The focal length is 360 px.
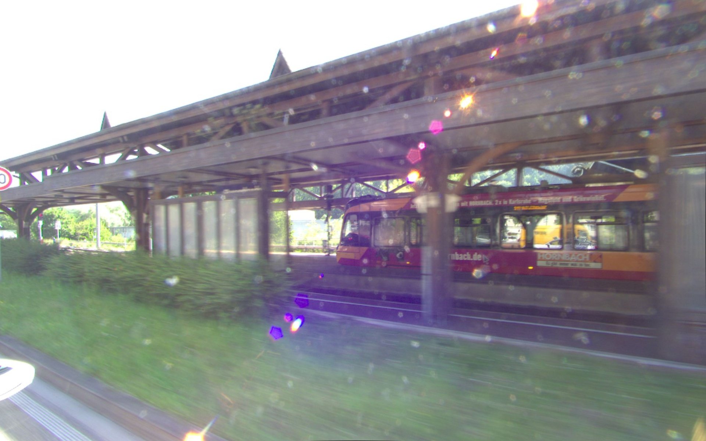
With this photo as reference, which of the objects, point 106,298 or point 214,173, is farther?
point 214,173

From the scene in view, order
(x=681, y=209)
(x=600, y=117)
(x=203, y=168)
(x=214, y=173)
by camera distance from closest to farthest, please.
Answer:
(x=681, y=209), (x=600, y=117), (x=203, y=168), (x=214, y=173)

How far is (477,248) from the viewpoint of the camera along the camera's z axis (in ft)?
45.1

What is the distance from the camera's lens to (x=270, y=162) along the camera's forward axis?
7.43 meters

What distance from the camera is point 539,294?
10.3m

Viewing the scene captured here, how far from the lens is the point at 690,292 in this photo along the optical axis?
385 cm

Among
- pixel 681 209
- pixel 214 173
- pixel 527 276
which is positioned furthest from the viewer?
pixel 527 276

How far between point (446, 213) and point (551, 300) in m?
5.70

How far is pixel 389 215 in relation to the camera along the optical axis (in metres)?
15.7

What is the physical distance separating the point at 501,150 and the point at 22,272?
42.8 ft

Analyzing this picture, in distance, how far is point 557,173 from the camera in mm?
17423

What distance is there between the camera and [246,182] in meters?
11.0

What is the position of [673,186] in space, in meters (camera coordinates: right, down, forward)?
(3.47, -0.42, 3.91)

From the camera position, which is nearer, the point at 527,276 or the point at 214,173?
the point at 214,173

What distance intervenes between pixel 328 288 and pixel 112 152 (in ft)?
29.8

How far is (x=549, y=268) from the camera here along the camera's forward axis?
12.5 meters

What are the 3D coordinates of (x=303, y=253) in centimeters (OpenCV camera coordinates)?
(-325, 165, 2372)

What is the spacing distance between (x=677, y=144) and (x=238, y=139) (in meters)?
6.30

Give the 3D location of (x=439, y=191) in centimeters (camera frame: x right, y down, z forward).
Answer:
(155, -62, 655)

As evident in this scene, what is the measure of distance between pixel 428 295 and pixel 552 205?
5256 mm

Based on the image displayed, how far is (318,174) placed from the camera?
30.9ft

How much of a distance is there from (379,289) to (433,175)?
733 centimetres
